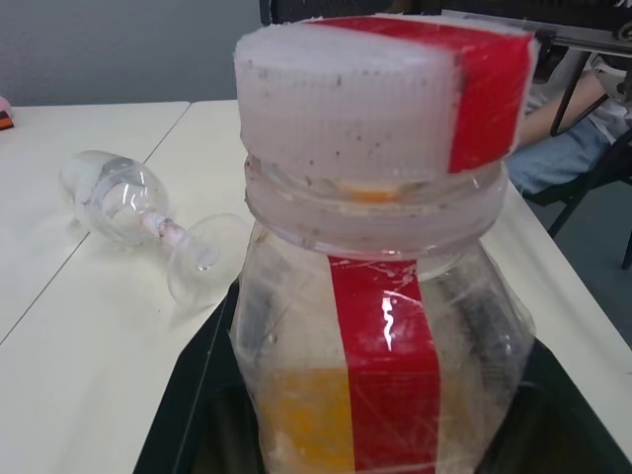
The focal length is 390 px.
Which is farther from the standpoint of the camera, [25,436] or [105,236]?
[105,236]

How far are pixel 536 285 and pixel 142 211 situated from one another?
0.30 meters

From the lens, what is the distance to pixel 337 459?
0.200 ft

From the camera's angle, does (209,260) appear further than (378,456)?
Yes

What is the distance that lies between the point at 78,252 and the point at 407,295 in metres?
0.34

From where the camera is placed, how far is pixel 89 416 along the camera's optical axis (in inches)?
8.46

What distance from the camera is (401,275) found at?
62 mm

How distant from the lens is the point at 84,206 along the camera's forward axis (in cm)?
29.5

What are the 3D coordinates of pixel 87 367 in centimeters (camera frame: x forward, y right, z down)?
(24.0, -14.4, 8.0)

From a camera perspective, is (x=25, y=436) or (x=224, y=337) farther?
(x=25, y=436)

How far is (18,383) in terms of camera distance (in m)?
0.23

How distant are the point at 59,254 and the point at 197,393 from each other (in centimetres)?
33.7

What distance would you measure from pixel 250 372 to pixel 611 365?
25.5 centimetres

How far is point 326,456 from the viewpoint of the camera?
0.06 meters

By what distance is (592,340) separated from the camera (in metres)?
0.25

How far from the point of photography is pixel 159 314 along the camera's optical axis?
0.886ft

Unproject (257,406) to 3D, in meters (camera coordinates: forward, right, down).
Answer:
(0.062, -0.010, 0.027)
